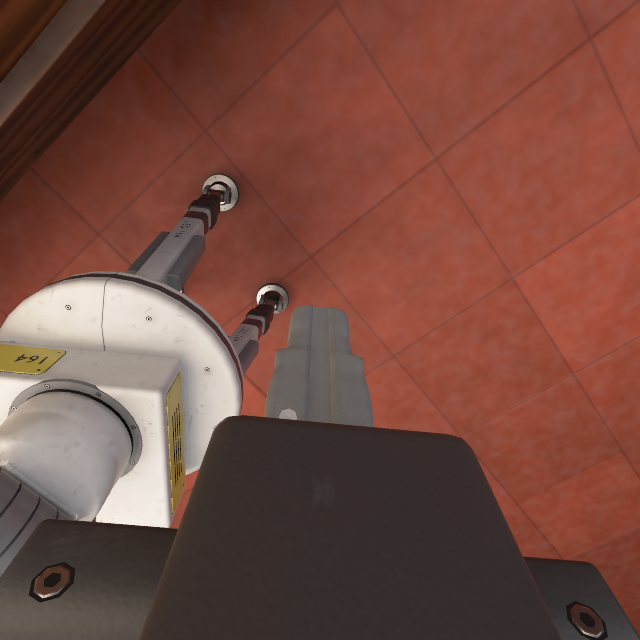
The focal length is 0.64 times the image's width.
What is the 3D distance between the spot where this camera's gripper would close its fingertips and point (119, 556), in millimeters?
120

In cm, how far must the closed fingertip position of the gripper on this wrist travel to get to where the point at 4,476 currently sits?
35.0

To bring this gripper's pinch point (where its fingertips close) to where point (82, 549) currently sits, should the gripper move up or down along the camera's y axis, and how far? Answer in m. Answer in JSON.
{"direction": "down", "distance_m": 0.028}

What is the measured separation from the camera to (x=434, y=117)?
1040 millimetres

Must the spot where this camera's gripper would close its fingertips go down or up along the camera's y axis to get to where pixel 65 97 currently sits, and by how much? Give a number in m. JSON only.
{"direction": "up", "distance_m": 0.237}

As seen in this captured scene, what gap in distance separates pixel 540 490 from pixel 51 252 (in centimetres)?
184.9

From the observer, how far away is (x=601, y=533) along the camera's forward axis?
5.517 ft

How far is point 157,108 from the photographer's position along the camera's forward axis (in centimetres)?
103.2

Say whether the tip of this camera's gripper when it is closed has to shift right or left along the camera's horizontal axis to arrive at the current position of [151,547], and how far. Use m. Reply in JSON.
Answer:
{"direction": "left", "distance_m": 0.022}

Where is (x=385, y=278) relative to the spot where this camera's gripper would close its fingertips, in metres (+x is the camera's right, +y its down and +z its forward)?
(0.192, -0.124, 1.052)

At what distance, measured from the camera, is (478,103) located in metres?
1.027

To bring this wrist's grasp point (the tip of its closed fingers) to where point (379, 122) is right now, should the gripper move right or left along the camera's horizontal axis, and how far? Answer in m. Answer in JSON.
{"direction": "right", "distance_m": 0.150}

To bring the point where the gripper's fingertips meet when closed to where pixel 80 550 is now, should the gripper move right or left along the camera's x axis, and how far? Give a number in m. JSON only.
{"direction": "left", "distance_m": 0.031}

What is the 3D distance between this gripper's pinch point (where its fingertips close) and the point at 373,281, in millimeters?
1074

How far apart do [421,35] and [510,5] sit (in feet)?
0.668

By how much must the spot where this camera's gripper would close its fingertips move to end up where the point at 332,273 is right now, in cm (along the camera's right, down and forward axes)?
(3.7, -13.8, 104.5)

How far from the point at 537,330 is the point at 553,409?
324 mm

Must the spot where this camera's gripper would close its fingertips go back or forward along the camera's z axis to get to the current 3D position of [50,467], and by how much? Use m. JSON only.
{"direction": "forward", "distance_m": 0.225}

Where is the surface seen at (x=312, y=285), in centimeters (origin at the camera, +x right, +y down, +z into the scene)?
(-2.2, -10.2, 123.0)

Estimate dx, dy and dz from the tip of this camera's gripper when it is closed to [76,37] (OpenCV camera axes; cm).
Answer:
(-21.4, -25.1, 19.9)
